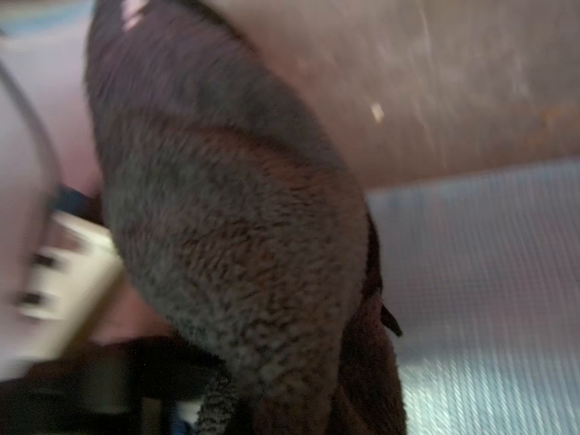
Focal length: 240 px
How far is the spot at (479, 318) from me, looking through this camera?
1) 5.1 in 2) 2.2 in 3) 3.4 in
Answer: 1
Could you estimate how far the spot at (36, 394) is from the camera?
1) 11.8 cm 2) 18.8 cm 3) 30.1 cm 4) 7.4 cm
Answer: 4
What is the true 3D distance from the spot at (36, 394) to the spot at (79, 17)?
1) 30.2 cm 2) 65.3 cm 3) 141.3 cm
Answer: 1
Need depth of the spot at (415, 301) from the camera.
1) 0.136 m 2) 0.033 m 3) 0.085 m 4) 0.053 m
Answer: 1
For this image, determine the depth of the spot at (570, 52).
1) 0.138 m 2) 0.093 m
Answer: 1
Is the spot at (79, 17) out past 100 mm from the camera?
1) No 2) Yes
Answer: 2
